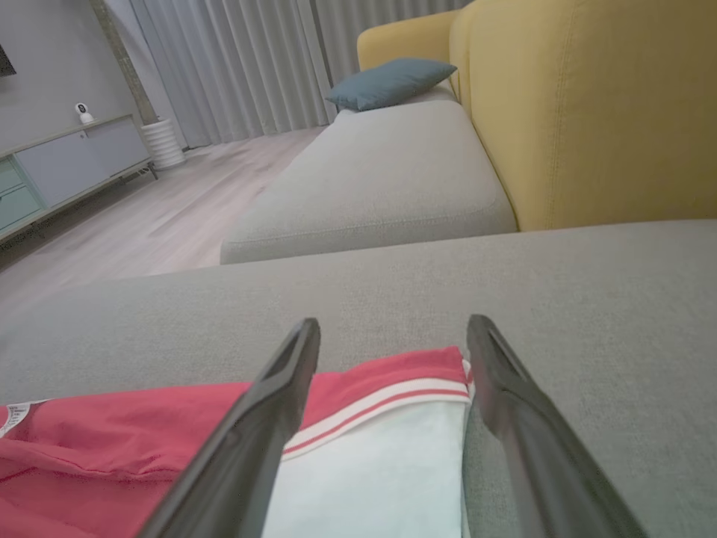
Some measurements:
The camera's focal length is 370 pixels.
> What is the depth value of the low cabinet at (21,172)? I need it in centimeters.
210.5 cm
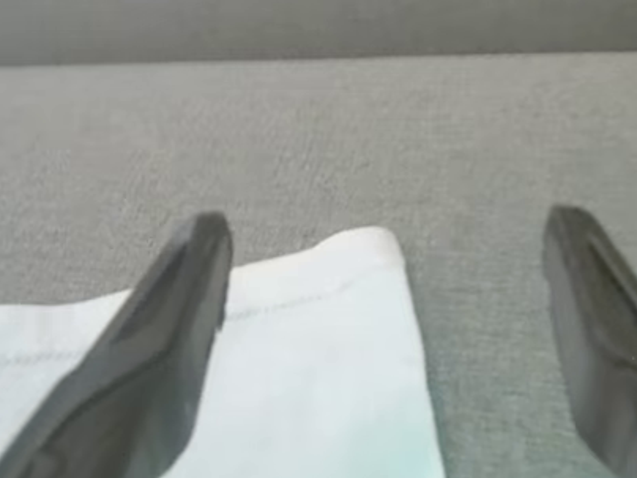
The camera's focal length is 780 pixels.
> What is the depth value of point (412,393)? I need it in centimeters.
17.0 cm
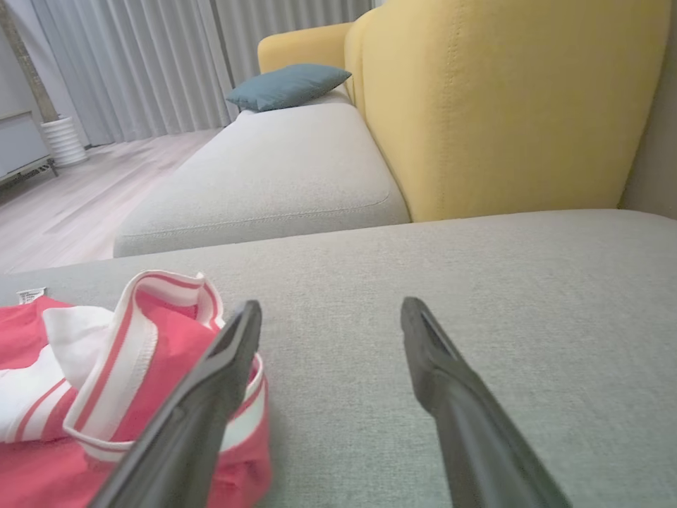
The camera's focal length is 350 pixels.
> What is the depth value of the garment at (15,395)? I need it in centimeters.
19.6 cm
